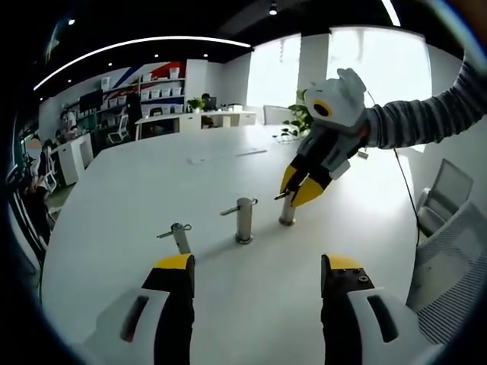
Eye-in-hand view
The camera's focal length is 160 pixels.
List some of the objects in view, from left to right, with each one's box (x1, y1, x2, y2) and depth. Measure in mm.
1. white desk: [135, 111, 256, 141]; 2469 mm
2. white storage bin: [150, 89, 161, 99]; 3582 mm
3. white storage bin: [170, 68, 180, 79]; 3667 mm
4. white storage bin: [172, 87, 182, 96]; 3955 mm
5. white storage bin: [173, 104, 183, 114]; 4177 mm
6. white cabinet: [175, 113, 201, 132]; 2500 mm
7. green potted plant: [187, 97, 205, 113]; 2837 mm
8. white office chair: [263, 105, 294, 125]; 1680 mm
9. green potted plant: [281, 90, 314, 139]; 789 mm

